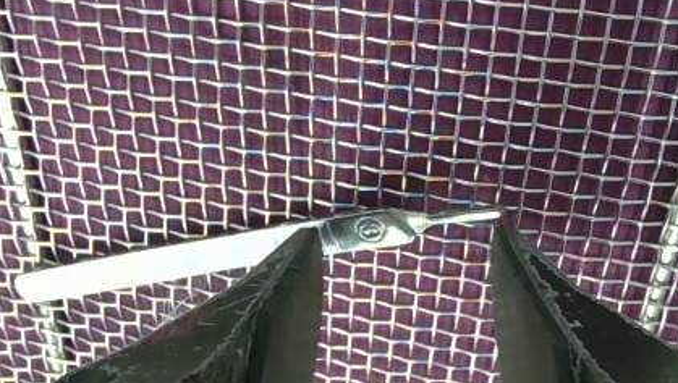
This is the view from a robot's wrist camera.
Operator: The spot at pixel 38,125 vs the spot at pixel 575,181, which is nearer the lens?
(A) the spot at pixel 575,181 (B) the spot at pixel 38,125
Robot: A
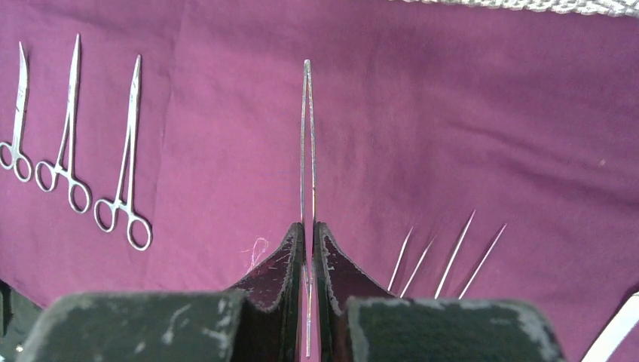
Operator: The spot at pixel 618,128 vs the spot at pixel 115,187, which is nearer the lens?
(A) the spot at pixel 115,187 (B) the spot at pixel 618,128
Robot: B
